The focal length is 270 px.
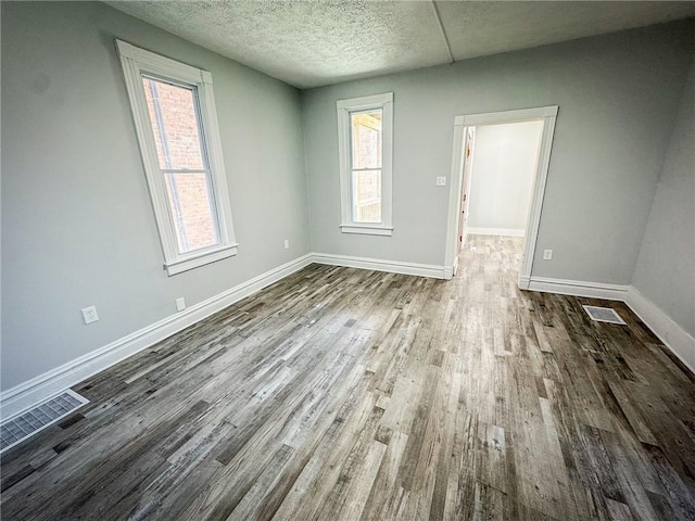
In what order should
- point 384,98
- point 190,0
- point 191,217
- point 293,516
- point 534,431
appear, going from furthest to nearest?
point 384,98
point 191,217
point 190,0
point 534,431
point 293,516

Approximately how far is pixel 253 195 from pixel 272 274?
1079 mm

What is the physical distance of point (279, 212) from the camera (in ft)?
12.7

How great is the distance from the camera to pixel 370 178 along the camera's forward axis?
4141mm

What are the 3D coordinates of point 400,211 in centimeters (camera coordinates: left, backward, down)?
(-75, -388, -70)

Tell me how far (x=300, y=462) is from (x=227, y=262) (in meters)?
2.32

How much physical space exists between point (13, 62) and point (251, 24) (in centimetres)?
154

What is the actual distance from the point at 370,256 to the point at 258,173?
1.99 metres

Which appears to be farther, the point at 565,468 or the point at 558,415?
the point at 558,415

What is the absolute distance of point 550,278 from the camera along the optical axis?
3.30 m

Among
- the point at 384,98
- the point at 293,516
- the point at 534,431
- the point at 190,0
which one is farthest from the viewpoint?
the point at 384,98

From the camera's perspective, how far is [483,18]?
2234mm

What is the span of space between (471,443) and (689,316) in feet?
7.01

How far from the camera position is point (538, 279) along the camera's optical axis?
3.34 metres

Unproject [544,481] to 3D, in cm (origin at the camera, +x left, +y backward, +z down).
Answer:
(-93, -130, 105)

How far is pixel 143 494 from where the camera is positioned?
1.29 m

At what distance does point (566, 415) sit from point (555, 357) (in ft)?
2.06

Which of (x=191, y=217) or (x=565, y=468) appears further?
(x=191, y=217)

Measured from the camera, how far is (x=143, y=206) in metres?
2.32

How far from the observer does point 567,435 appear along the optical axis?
152cm

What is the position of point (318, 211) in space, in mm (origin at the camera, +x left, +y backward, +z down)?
(466, -4430, -799)

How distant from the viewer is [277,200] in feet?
12.5

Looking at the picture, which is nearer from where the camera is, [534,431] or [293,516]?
[293,516]
